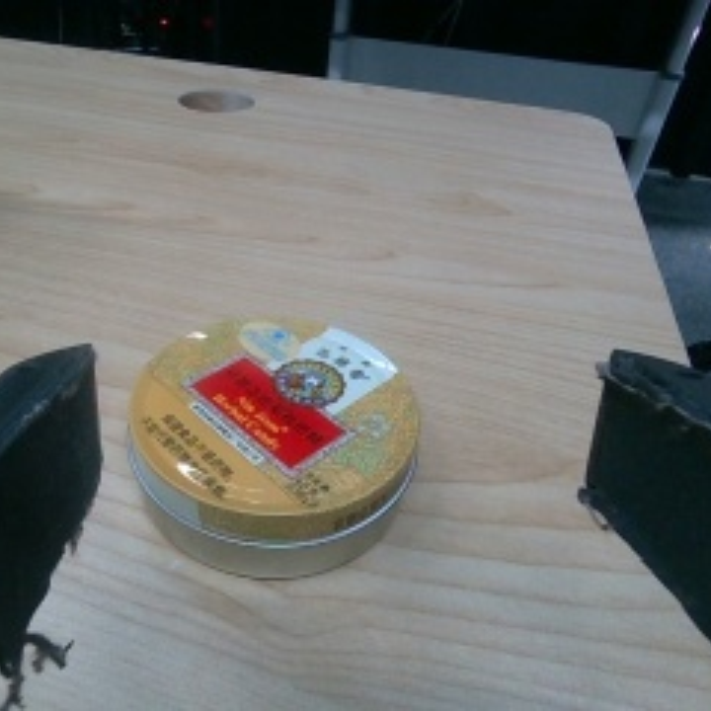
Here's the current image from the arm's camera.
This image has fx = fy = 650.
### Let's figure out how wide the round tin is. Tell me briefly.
Somewhere near 2.6 inches.

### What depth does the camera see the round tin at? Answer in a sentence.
The camera is 6.0 inches from the round tin.

